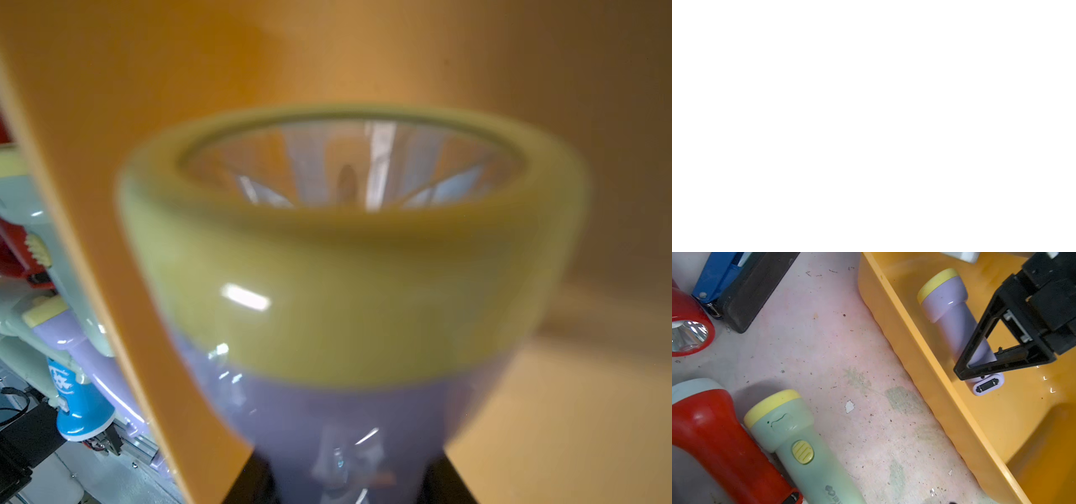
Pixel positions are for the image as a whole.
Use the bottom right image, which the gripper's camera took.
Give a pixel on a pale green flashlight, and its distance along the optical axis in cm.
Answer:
[810,464], 15.8 cm

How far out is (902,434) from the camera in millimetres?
223

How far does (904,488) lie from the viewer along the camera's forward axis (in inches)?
8.04

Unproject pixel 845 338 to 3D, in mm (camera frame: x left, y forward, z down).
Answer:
(32, 243, -42)

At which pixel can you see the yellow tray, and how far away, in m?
(869, 278), 0.207 m

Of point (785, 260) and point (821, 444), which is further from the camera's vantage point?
point (785, 260)

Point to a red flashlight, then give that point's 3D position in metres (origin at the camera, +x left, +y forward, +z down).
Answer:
[720,448], at (0.107, 0.150, 0.047)

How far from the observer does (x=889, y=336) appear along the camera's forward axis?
0.229 meters

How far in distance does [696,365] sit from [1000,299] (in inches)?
10.31

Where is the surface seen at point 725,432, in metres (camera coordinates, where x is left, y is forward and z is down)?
(0.107, 0.155, 0.038)

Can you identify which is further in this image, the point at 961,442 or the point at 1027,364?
the point at 961,442

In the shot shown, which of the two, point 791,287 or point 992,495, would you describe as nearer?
point 992,495

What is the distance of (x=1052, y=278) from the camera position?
122 mm

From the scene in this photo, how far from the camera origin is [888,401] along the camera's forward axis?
0.231 meters

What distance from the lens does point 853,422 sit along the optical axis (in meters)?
0.214

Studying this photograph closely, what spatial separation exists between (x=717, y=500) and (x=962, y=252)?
0.275 metres

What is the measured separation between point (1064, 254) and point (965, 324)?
85 mm

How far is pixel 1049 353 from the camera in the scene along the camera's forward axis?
0.133 meters

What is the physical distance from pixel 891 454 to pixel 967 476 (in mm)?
100

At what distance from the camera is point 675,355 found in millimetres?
187

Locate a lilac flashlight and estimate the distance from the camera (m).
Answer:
(950, 309), 0.202 m
